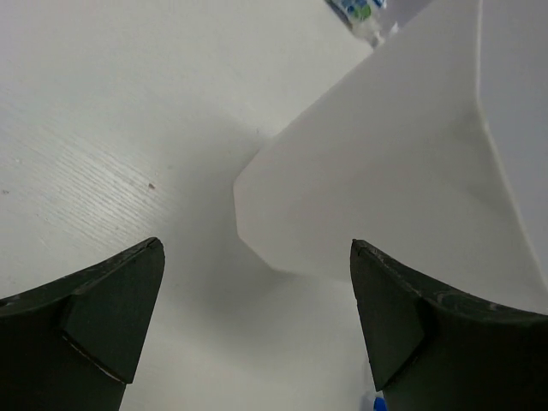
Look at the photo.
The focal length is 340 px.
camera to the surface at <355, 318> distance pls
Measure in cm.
The distance between the lens and the surface at <355, 318> is 46.6 cm.

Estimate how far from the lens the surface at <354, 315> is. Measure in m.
The distance from the camera to the surface at <354, 315> is 0.466 m.

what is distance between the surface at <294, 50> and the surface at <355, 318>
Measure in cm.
A straight line from the surface at <294, 50> to the surface at <355, 318> would be 38.8 cm long.

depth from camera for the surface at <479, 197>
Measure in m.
The surface at <479, 197> has a depth from the camera of 0.143 m.

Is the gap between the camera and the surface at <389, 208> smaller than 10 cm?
no

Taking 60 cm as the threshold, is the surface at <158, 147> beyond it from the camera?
no

